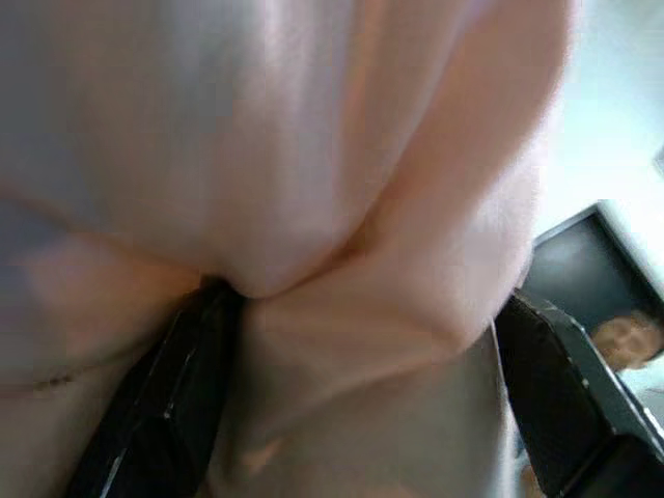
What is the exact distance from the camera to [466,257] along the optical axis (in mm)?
75

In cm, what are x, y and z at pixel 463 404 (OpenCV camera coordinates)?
(2.6, 3.2, 8.7)

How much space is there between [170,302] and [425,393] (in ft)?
0.177

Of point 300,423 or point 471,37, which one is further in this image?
point 300,423

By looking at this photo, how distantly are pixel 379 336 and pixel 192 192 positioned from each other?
44 mm

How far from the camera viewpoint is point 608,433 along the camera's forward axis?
6.2 cm

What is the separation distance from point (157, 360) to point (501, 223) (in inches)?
2.60

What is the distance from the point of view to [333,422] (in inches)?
3.41

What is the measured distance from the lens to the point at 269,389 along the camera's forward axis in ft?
0.290

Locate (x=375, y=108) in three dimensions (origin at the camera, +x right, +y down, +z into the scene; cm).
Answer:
(0.6, -2.0, 6.2)

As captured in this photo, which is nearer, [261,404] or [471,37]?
[471,37]

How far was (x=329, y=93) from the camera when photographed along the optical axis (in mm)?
61

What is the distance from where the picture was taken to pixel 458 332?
81mm

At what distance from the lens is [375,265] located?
0.241 ft

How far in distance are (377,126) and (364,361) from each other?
1.78 inches

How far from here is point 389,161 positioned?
65 mm

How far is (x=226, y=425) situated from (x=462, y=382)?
0.051 m

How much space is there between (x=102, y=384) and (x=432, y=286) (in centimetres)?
6.2

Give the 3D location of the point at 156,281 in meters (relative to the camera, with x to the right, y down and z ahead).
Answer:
(-0.033, 0.006, 0.078)

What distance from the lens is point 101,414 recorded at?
7.5 centimetres
